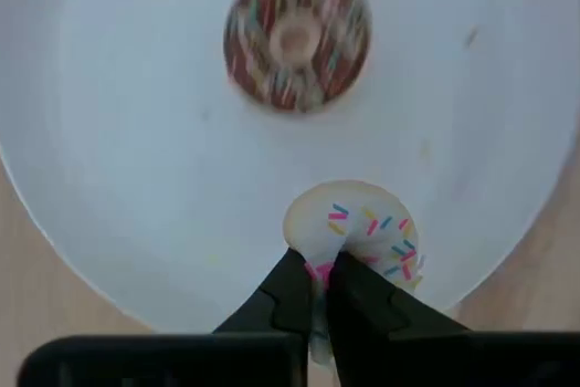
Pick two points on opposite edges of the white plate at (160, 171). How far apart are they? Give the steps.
Physical span ~ 19.5 cm
Edges: (3, 160), (563, 160)
Span in the image = 563 - 3 = 560 px
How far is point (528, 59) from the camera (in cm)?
11.3
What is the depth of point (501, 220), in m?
0.124
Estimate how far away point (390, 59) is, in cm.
12.6
